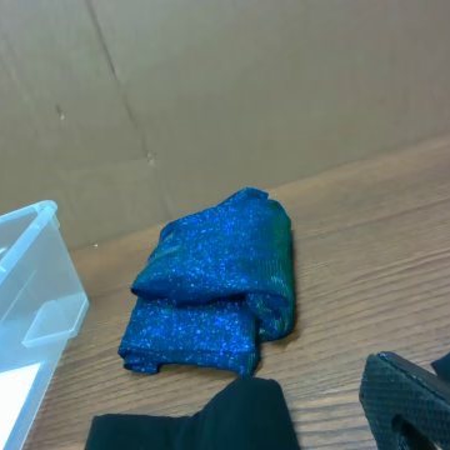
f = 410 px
**Question:** 2 inches forward along the gripper axis — would that still leave it short of the black garment at pixel (243, 420)?
1. Yes
2. No
**Answer:** 1

**Question:** Please report the left/right offset of the black garment at pixel (243, 420) from the gripper.
1. right 1.8 inches
2. left 1.8 inches
**Answer:** 1

**Question:** Based on the wrist camera, what up or down move of the end effector aligns it with the black garment at pixel (243, 420)?
1. up 6.5 inches
2. down 6.5 inches
**Answer:** 2

